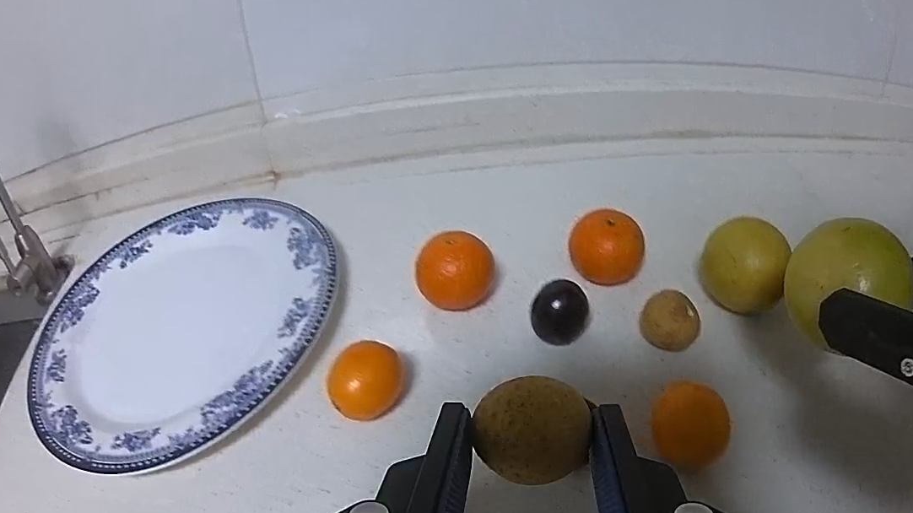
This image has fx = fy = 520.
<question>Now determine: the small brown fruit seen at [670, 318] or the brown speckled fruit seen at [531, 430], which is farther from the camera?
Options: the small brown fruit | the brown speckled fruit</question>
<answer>the small brown fruit</answer>
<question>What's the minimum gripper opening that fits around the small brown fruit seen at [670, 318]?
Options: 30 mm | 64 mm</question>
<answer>30 mm</answer>
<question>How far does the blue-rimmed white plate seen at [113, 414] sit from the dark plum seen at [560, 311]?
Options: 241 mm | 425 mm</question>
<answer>241 mm</answer>
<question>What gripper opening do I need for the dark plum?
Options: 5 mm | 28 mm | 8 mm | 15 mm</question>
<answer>28 mm</answer>
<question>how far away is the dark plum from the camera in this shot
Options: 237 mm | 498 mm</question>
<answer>237 mm</answer>
